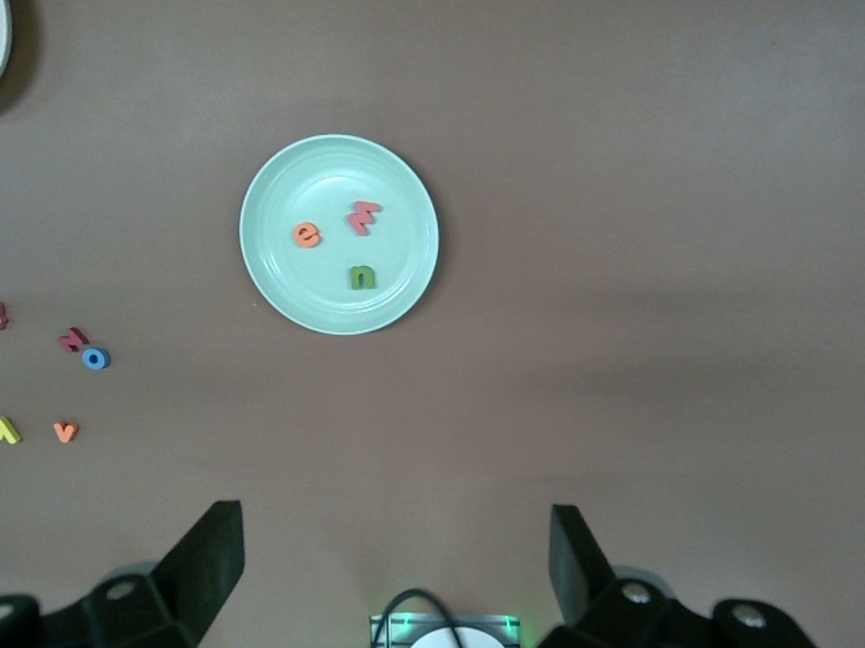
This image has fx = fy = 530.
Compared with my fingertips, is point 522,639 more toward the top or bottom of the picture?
bottom
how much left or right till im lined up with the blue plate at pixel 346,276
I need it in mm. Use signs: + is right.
-80
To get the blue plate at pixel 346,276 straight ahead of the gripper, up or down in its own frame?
up
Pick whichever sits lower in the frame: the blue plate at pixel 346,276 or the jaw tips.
the jaw tips
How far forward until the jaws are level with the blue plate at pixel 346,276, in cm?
40.0
